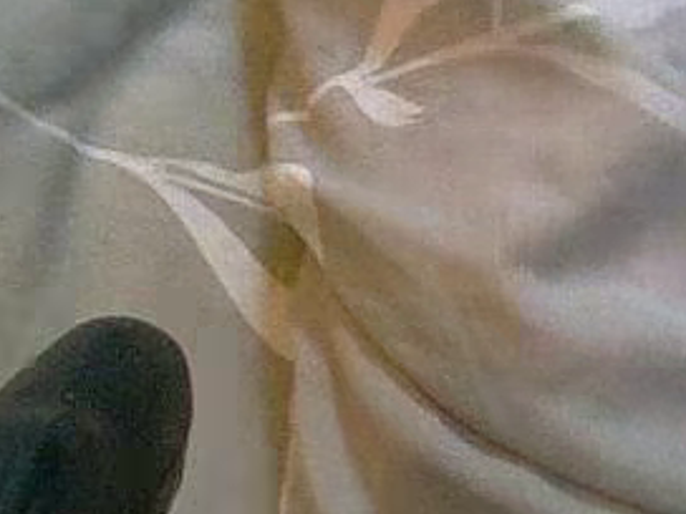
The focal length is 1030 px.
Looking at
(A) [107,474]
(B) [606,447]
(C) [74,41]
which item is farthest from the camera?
(C) [74,41]

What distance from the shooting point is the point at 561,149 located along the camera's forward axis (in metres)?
0.188

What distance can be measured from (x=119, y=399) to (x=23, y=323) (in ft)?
0.570

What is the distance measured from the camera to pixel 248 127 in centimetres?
28.1

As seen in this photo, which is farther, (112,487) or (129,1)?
(129,1)

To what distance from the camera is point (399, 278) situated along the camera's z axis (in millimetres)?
208

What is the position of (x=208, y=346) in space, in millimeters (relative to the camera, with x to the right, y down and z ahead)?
(-34, 23, 263)

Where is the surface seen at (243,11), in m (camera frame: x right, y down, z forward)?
(-0.027, -0.067, 0.289)

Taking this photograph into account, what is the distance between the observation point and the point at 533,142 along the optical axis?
19.1 centimetres

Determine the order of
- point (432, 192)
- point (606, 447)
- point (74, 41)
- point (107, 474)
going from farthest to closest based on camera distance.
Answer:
point (74, 41), point (432, 192), point (606, 447), point (107, 474)

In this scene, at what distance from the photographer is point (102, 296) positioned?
0.260m

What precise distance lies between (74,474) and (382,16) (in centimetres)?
16.9

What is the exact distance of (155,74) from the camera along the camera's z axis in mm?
278

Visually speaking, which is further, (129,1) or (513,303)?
(129,1)

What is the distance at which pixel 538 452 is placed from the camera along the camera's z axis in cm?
18.1

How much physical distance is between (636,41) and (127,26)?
142mm

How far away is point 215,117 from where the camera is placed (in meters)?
0.280

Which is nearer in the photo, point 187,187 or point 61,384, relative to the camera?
point 61,384

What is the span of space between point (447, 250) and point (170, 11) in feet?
0.412

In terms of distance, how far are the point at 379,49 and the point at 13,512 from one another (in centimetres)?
17.2

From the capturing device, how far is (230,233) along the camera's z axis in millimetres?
273

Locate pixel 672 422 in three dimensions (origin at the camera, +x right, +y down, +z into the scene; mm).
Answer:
(59, 30, 175)

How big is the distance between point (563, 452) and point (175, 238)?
129 mm
